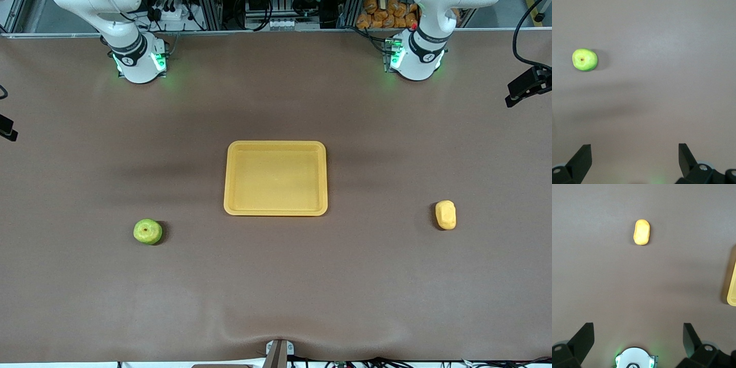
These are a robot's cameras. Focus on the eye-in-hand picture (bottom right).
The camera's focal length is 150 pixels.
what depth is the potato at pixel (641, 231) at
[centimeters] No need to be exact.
Approx. 55 cm
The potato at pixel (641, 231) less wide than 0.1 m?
Yes
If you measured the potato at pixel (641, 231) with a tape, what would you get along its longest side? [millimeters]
Approx. 93 mm
